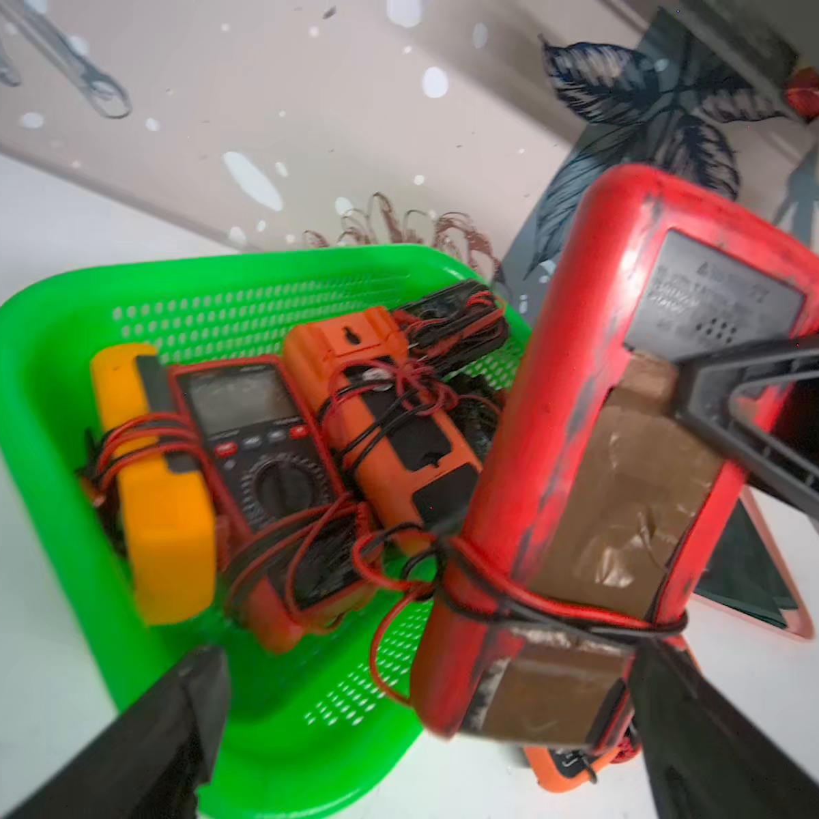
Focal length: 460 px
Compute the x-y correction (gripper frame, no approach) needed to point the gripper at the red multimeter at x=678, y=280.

right 7.0 centimetres / up 5.8 centimetres

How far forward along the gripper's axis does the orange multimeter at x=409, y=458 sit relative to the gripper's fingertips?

17.9 centimetres

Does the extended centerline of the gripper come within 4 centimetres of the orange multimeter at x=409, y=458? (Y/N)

N

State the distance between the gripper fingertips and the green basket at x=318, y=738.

13.6 centimetres

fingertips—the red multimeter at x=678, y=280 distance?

11.3 centimetres

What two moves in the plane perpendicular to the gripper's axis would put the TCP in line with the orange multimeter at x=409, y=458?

left 1.3 centimetres / down 7.3 centimetres

